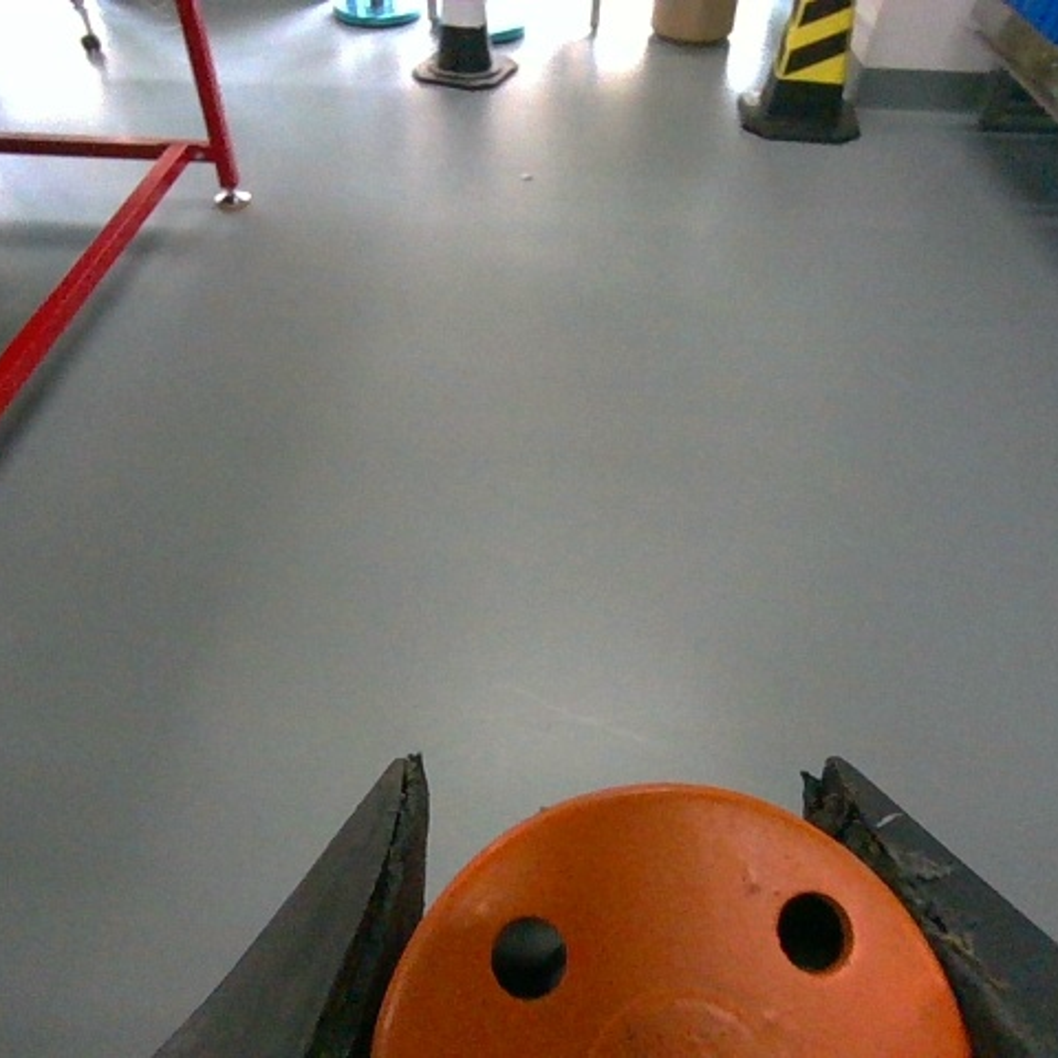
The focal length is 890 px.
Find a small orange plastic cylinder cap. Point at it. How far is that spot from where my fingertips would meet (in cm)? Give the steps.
Where the fingertips would meet: at (602, 750), depth ~ 10.1 cm
Small orange plastic cylinder cap: at (646, 920), depth ~ 6.8 cm
Ahead = object depth - fingertip depth = 6.8 - 10.1 = -3.3 cm
Right of the fingertips ~ 0.0 cm
Down from the fingertips ~ 0.6 cm
Straight-line distance = sqrt(ahead**2 + right**2 + down**2) = sqrt((-3.3)**2 + 0.0**2 + 0.6**2) = 3.4 cm
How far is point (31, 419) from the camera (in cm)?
166.7
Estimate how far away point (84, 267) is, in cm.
177.0
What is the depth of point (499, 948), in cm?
7.0
